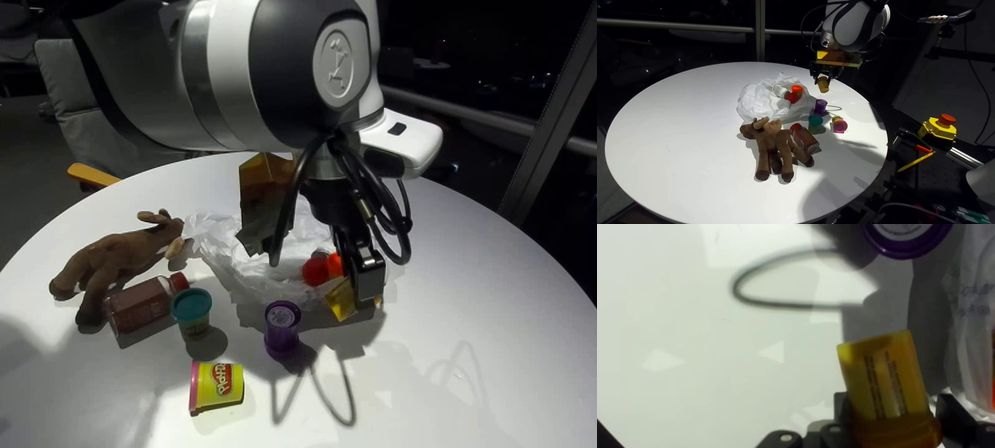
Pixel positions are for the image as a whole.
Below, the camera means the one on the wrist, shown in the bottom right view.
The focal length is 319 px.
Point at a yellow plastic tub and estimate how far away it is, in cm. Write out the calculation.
Location: (880, 380)
Edge pixels: (851, 407), (925, 390)
Span in pixels = sqrt((925 - 851)^2 + (407 - 390)^2) = 76 px
True span: about 3.7 cm
Distance = focal length * true span / span in pixels = 319 * 3.7 / 76 = 15.5 cm
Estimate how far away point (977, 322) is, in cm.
19.8
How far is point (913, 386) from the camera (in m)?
0.152
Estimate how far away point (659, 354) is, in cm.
27.2
